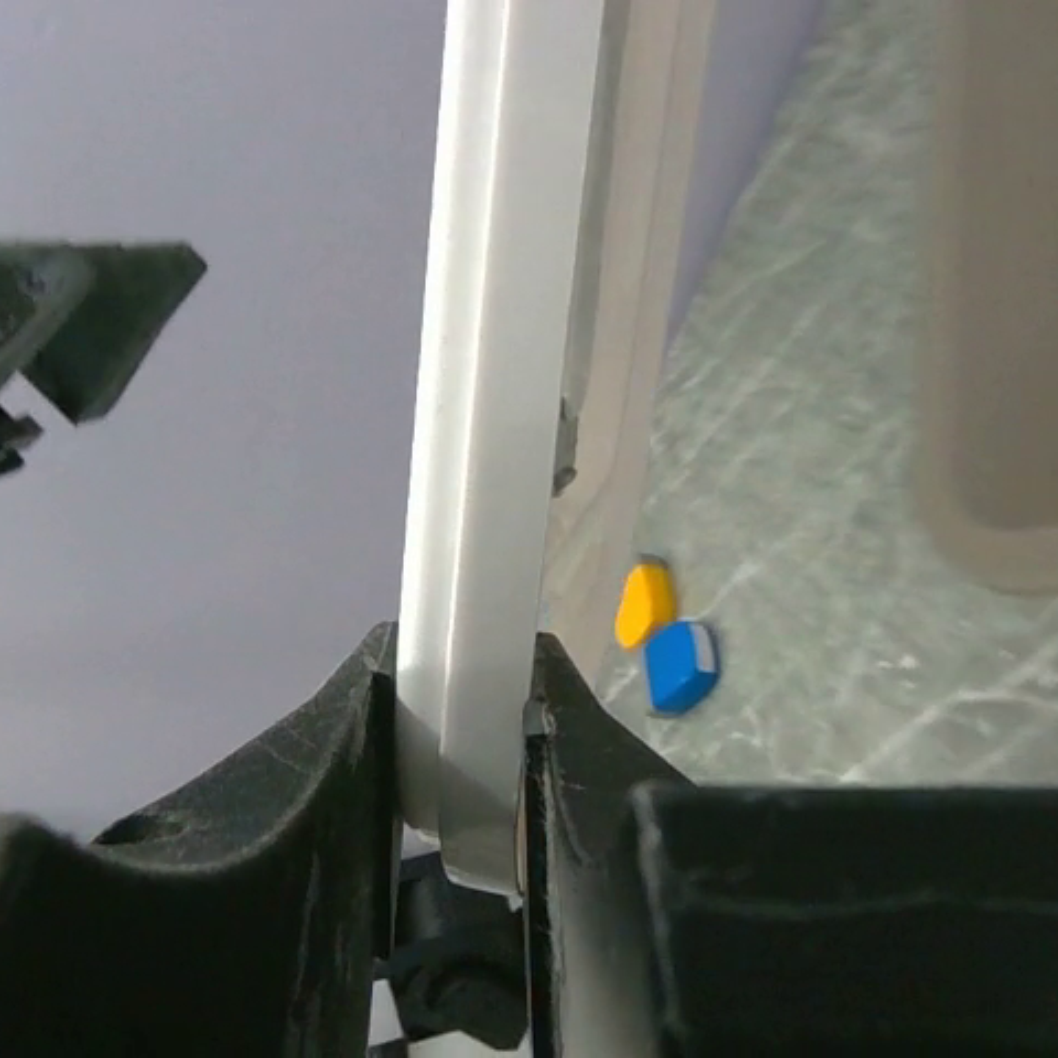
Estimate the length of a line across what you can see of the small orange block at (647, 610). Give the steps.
True span: about 5.3 cm
Endpoints: (638, 647), (659, 564)
Span in the image = sqrt((659 - 638)^2 + (647 - 564)^2) = 86 px
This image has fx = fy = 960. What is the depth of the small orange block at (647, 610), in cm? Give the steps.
Depth = focal length * true span / span in the image = 960 * 5.3 / 86 = 59.2 cm
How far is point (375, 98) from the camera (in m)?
0.555
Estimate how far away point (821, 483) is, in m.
0.480
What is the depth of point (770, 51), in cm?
58.8
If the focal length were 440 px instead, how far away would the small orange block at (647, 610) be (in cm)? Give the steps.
Depth = focal length * true span / span in the image = 440 * 5.3 / 86 = 27.1 cm
